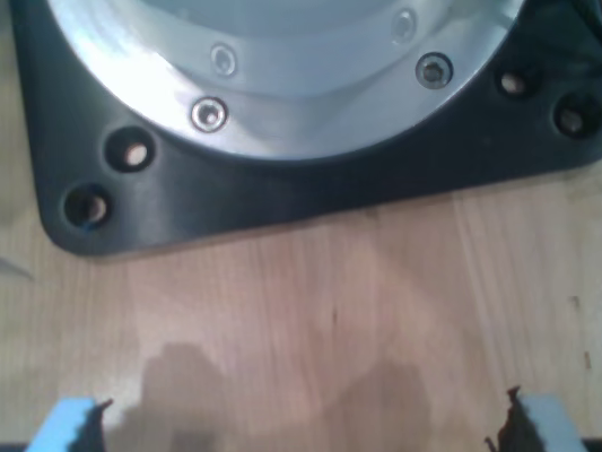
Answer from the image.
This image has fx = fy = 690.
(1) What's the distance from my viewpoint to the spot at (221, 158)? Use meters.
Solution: 0.166 meters
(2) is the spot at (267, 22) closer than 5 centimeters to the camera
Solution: No
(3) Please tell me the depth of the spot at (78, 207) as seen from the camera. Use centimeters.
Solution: 17.4 centimeters
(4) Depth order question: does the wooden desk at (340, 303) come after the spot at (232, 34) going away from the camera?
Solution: Yes
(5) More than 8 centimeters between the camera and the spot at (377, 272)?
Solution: Yes
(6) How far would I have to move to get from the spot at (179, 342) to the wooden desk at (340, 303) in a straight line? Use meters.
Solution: 0.041 meters
